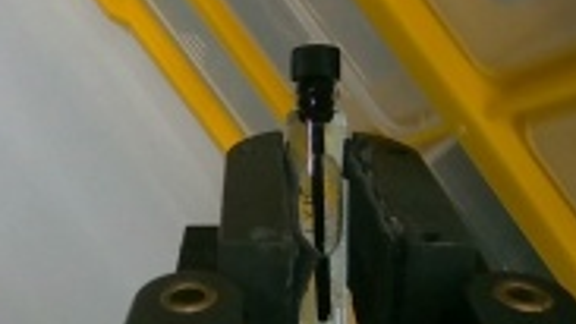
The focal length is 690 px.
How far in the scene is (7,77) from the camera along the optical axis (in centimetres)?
31.7

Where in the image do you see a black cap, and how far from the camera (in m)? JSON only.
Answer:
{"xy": [313, 64], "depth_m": 0.092}

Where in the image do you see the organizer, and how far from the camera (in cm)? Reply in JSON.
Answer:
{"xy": [483, 143], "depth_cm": 13.7}

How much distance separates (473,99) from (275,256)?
7.4 centimetres

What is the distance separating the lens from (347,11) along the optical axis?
0.476 feet

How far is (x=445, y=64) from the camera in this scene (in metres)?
0.136

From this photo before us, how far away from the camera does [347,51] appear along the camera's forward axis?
0.504 ft

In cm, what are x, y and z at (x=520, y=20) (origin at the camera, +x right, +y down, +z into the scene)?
(4.3, -2.6, 12.7)

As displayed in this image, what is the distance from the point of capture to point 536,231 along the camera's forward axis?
0.139m

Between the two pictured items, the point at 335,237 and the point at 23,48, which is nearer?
the point at 335,237

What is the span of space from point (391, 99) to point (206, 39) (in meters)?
0.100

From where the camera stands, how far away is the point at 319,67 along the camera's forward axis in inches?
3.61

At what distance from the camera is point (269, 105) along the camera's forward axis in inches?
9.17

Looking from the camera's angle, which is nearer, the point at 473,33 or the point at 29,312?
the point at 473,33

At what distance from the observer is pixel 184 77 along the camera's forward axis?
31.4 cm

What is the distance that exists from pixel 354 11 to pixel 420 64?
1.8cm

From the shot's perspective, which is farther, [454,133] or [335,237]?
[454,133]

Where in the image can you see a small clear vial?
[313, 231]

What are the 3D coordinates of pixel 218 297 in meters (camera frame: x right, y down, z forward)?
(-0.007, 0.014, 0.071)

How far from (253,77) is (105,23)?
5.32 inches
